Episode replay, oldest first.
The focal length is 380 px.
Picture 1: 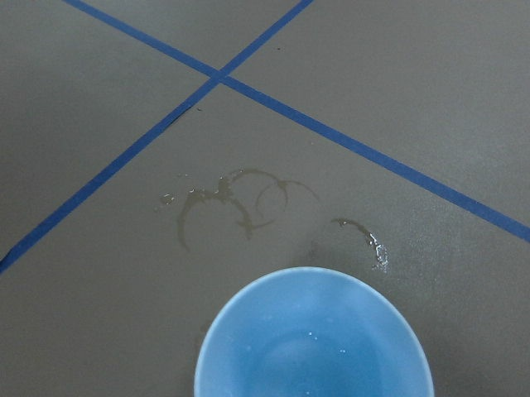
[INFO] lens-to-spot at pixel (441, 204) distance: 10in
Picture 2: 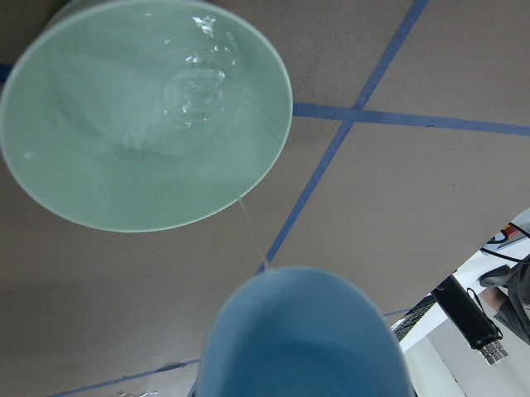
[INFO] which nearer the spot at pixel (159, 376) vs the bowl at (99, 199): The bowl at (99, 199)
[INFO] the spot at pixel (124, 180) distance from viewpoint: 8in
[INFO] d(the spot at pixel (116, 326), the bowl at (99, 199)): 8in
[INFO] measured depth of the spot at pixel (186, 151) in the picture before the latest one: 11in
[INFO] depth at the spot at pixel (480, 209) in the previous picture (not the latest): 10in
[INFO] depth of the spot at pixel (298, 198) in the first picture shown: 10in
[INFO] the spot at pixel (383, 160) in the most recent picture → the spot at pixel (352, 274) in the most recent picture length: 8in
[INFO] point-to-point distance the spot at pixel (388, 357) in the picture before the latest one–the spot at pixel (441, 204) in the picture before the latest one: 5in
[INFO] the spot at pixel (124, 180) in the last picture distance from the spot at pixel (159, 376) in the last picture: 15in
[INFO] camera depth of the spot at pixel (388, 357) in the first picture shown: 6in
